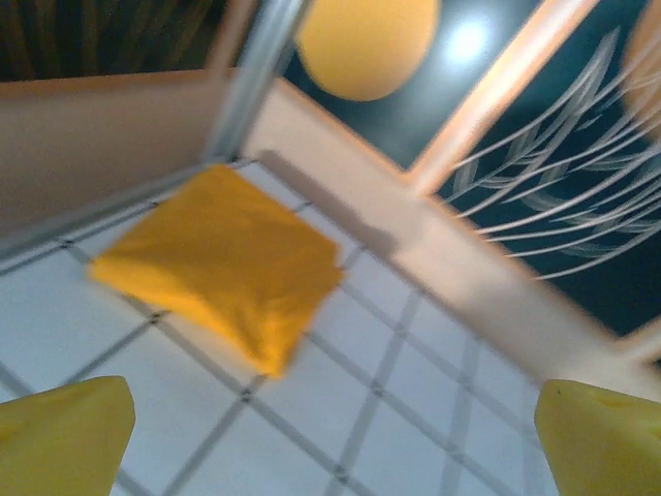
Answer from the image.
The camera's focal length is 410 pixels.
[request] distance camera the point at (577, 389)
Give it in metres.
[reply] 0.083
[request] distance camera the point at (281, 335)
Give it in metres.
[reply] 0.353
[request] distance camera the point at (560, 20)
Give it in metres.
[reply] 0.411
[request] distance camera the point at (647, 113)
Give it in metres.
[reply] 0.415
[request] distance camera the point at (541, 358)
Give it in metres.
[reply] 0.567
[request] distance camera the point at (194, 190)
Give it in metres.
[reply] 0.434
